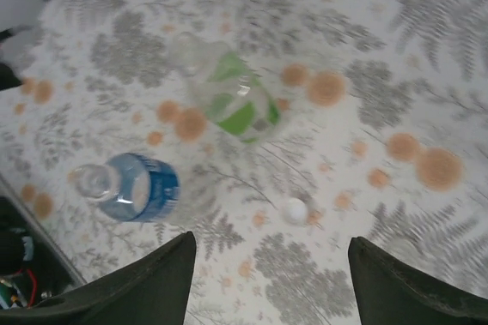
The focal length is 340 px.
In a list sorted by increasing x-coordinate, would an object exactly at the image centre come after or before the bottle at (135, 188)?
after

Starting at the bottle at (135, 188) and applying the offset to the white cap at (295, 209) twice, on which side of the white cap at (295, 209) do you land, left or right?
right

